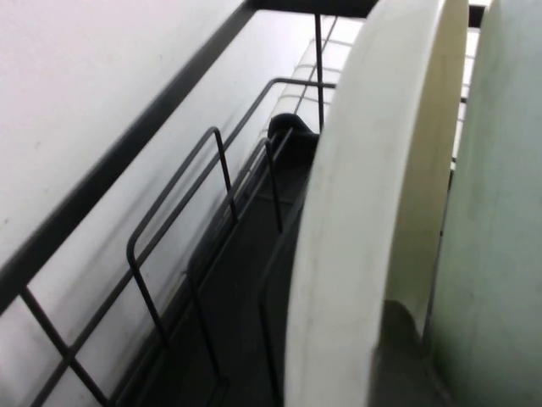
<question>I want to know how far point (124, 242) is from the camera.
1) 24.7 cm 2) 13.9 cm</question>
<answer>1) 24.7 cm</answer>
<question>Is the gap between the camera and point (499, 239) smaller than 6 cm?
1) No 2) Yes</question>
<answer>1) No</answer>
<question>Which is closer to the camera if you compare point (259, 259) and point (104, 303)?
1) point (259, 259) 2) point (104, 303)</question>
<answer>2) point (104, 303)</answer>
